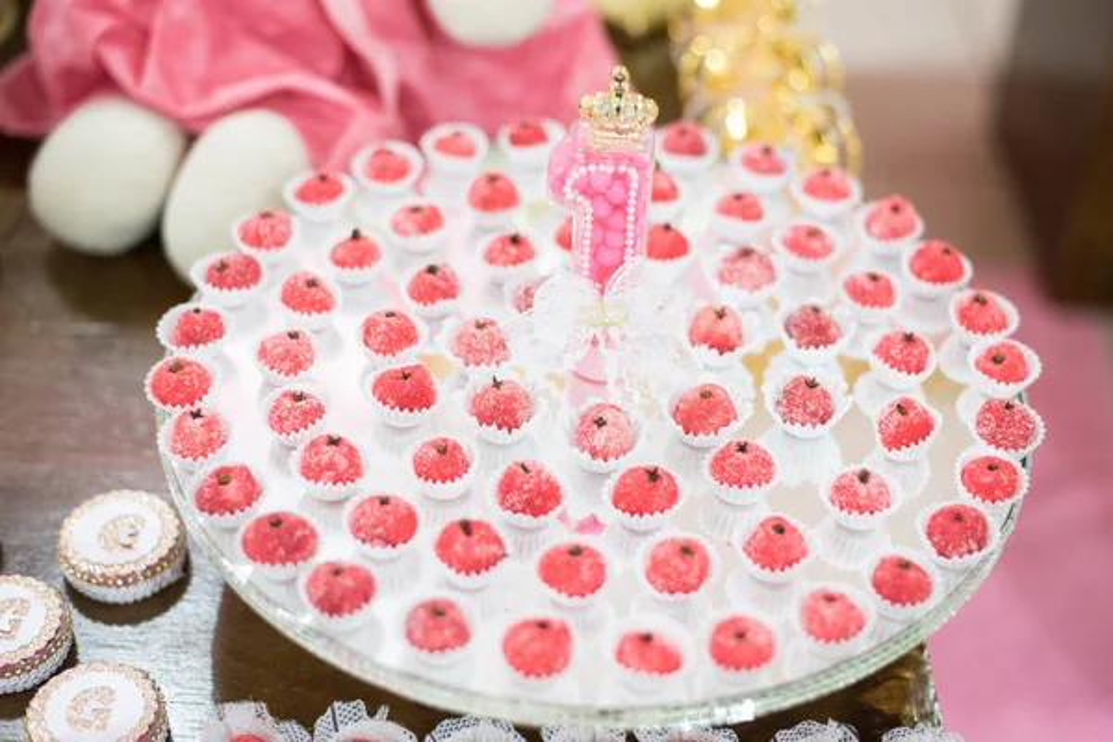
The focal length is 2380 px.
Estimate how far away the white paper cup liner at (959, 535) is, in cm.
101.8
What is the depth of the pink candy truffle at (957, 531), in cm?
101.8
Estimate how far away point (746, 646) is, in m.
0.975
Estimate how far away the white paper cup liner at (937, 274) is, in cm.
117.2
